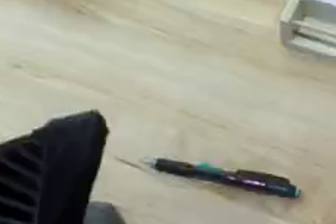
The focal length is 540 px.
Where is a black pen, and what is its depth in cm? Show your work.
Location: (226, 176)
Edge pixels: (154, 161), (300, 190)
Apparent size = sqrt((300 - 154)**2 + (190 - 161)**2) = 149 px
Actual size ~ 13.2 cm
Depth = focal length * actual size / apparent size = 540 * 13.2 / 149 = 47.8 cm
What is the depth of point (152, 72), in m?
0.545
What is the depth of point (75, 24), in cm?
58.8
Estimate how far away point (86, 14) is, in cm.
59.4
